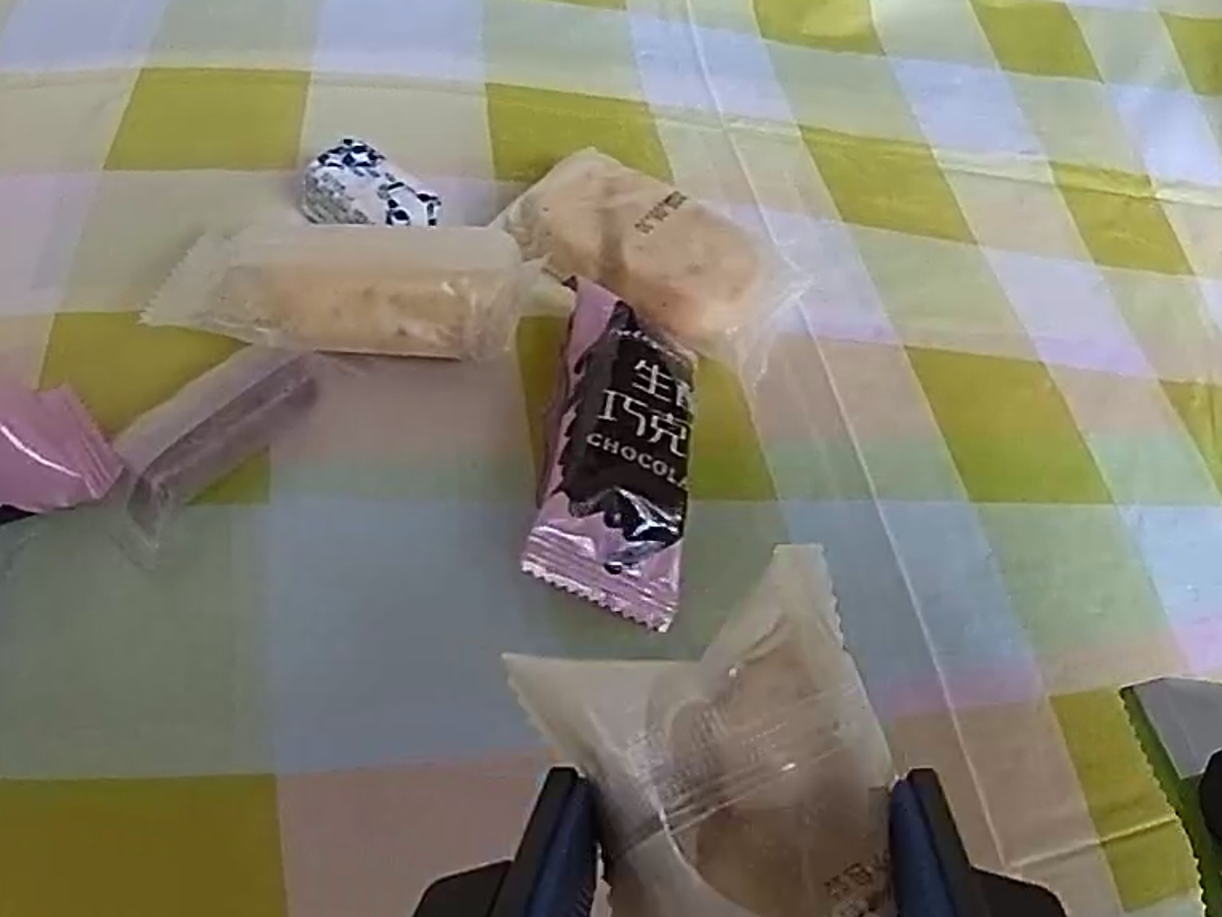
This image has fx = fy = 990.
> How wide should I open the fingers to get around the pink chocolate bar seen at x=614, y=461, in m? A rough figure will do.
0.03 m
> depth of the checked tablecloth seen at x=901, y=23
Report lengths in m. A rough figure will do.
0.38 m
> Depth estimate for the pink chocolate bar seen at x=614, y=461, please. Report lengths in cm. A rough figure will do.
19 cm
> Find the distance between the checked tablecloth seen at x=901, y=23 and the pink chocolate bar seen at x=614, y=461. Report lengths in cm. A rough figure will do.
30 cm
